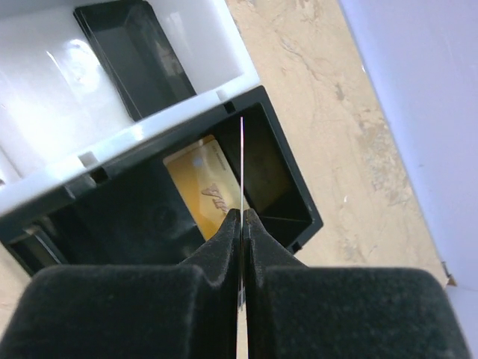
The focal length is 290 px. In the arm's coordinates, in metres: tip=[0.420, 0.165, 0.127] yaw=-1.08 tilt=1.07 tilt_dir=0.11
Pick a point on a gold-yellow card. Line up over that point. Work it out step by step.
Gold-yellow card: pixel (199, 170)
Going straight down, the gripper lands at: (167, 210)
Offset right in the image ≈ 0.029 m
Offset up in the image ≈ 0.035 m
Image right, in the arm's axes = (cos(yaw), sin(yaw)) = (cos(-1.08), sin(-1.08)) = (0.471, -0.882)
Image up, in the arm's axes = (-sin(yaw), cos(yaw)) = (0.882, 0.471)
Move = offset right * image right + offset up * image up = 0.029 * (0.471, -0.882) + 0.035 * (0.882, 0.471) = (0.045, -0.009) m
Target = tip + move = (0.420, 0.165) + (0.045, -0.009) = (0.465, 0.156) m
Length of the move = sqrt(0.045^2 + (-0.009)^2) = 0.046 m
Lined up before moving (within 0.02 m)? 0.046 >= 0.02, so no
